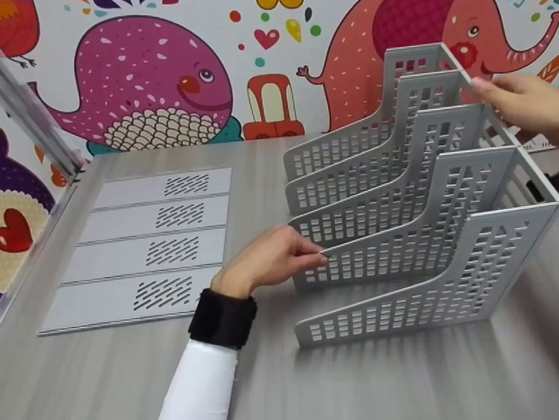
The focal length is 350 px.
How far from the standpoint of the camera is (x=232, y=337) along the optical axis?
1.384ft

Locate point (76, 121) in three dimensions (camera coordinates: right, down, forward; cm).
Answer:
(-42.3, -18.8, 81.5)

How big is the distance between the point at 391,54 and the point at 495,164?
0.248 m

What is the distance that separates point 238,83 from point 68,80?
1.044 feet

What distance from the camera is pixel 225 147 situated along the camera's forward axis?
32.50 inches

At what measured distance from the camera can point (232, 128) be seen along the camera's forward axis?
2.673 feet

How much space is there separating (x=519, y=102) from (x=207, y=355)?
0.431m

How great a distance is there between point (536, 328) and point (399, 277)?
0.649ft

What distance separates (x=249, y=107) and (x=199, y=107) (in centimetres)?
10.5

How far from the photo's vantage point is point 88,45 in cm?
68.5

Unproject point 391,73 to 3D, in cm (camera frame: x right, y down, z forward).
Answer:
(17.8, -21.7, 54.0)

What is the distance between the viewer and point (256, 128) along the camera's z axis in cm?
80.6

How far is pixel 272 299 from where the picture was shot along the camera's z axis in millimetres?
564

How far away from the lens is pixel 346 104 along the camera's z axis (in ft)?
2.455

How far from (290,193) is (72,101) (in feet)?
1.626

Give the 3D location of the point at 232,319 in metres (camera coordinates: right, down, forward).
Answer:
(-0.052, 0.123, 0.417)

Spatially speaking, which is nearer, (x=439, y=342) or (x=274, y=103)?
(x=439, y=342)

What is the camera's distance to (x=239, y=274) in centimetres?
42.8

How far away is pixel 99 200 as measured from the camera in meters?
0.768
